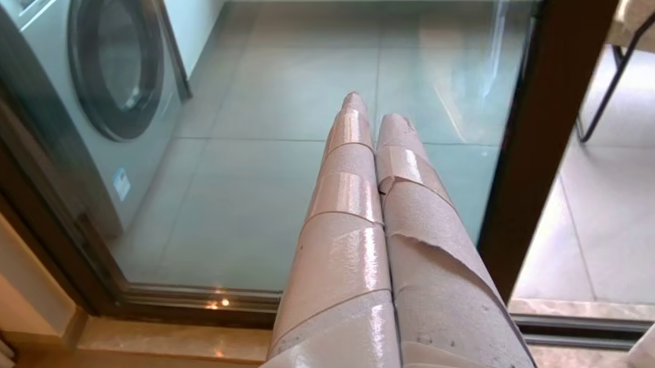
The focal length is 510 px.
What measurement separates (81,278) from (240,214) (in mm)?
464

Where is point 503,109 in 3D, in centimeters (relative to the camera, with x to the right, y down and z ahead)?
(25.2, -10.6, 73.0)

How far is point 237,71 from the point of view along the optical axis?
76.5 cm

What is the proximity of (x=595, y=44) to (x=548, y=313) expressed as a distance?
2.795 ft

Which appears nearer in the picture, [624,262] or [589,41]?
[589,41]

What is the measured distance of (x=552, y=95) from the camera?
686 millimetres

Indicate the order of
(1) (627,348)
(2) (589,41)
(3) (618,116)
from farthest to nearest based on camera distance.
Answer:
(3) (618,116) → (1) (627,348) → (2) (589,41)

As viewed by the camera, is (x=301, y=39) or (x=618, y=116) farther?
(x=618, y=116)

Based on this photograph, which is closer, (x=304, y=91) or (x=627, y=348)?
(x=304, y=91)

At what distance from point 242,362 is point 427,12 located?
91.8 centimetres

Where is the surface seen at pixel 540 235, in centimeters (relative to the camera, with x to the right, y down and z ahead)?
(60.8, 14.8, 145.8)

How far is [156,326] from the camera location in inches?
50.65

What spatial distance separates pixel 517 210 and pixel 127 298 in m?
0.947

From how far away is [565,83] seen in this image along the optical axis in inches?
26.35

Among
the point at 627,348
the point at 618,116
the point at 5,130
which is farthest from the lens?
the point at 618,116

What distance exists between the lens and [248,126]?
0.838 meters

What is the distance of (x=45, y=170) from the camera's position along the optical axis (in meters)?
0.948

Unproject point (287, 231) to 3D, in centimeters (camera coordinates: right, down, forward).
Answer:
(-8.2, 9.7, 103.4)

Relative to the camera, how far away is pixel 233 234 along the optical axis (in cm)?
106.6

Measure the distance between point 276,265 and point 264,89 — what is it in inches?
18.50

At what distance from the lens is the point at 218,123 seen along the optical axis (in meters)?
0.847

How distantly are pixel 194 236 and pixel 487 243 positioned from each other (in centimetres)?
60.0

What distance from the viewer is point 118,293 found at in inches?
49.72
